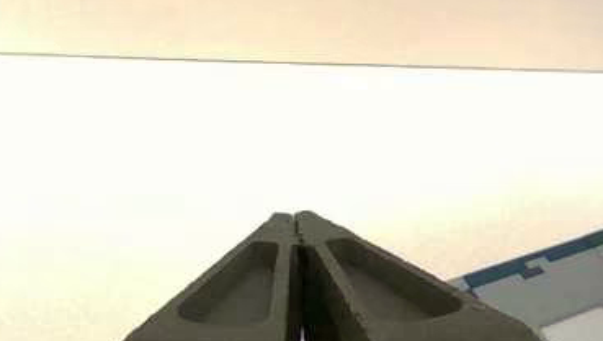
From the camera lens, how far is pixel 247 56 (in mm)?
708

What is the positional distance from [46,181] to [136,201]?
3.04 inches

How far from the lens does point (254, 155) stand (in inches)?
24.60

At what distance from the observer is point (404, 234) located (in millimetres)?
588

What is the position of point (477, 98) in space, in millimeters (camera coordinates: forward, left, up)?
(722, -176, 73)

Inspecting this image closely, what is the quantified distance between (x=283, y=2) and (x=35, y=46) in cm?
24.6

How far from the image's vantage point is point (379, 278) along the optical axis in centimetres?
10.5

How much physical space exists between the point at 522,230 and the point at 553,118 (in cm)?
16.2

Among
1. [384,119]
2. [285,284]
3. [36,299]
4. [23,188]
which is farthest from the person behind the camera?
[384,119]

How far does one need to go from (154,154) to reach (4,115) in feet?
0.471

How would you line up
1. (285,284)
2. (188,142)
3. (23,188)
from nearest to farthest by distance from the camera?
(285,284) → (23,188) → (188,142)

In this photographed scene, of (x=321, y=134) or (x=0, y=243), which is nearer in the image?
(x=0, y=243)

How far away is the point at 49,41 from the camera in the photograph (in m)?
0.665

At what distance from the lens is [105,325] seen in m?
0.493

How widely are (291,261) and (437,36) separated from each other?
0.641 metres

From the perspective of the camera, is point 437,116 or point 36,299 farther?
point 437,116

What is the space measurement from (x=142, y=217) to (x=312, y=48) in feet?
0.853

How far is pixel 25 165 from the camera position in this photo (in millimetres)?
580

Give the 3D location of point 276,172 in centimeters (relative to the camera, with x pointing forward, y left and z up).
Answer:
(61.4, 2.2, -0.1)

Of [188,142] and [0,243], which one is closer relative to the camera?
[0,243]

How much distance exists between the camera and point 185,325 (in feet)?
0.293

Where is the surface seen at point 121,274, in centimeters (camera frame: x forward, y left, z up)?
(52.3, 13.4, -7.7)

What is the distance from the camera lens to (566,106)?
0.729 m
